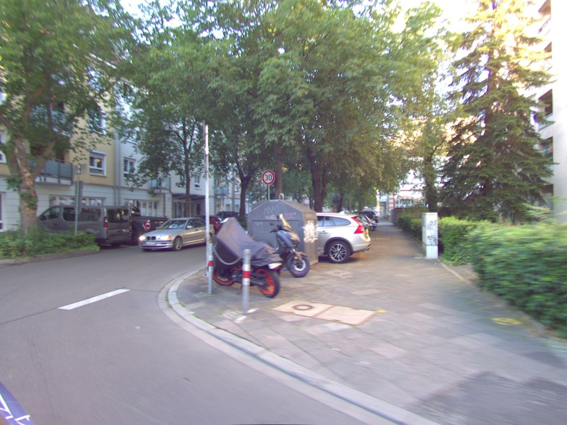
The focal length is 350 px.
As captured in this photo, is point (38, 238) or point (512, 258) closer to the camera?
point (512, 258)

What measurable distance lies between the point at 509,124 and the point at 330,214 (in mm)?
12428

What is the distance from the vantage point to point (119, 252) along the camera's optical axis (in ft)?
52.1

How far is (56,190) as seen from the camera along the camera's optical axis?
67.3 feet

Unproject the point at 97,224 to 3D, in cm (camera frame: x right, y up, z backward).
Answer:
(-835, -50, -1564)

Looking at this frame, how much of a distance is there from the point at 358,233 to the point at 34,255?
11160mm

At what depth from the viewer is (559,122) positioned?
20.8 m

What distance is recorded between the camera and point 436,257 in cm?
1106

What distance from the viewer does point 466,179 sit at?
64.4 feet

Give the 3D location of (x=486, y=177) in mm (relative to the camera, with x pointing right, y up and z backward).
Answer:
(10607, 1766, -18828)

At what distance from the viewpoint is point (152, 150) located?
22.0m

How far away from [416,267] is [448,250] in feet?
5.37

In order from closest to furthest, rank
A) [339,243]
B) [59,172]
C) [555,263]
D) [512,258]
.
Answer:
[555,263] < [512,258] < [339,243] < [59,172]

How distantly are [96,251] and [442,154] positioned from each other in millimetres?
23847

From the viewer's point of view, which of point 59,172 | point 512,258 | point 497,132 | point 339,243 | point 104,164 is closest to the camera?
point 512,258

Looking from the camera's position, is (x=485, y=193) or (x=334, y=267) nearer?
(x=334, y=267)

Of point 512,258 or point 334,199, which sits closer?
point 512,258

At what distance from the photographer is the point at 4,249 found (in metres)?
11.4

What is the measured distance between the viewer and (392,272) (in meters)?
8.42

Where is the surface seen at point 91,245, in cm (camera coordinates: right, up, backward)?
(-817, -137, -1482)

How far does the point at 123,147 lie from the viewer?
26.2m

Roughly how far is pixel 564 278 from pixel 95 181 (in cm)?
2514

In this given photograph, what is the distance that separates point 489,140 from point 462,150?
6.19 ft
